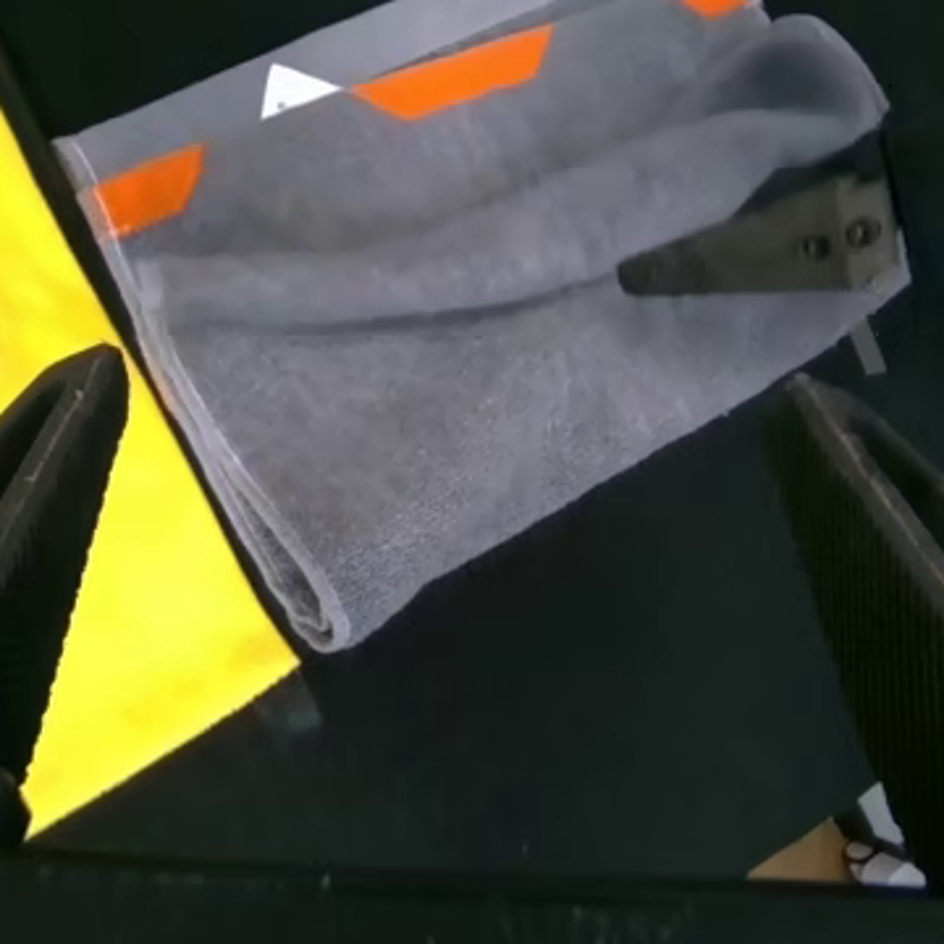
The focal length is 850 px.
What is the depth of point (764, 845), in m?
0.36
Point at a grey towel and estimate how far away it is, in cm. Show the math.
Pixel: (420, 378)
Opposite edges: (434, 116), (645, 454)
Size in pixels = sqrt((645 - 434)^2 + (454 - 116)^2) = 398 px
Physical size: about 15.5 cm
Distance = focal length * physical size / size in pixels = 850 * 15.5 / 398 = 33.1 cm
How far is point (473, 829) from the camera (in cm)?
31.3
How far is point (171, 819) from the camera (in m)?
0.28
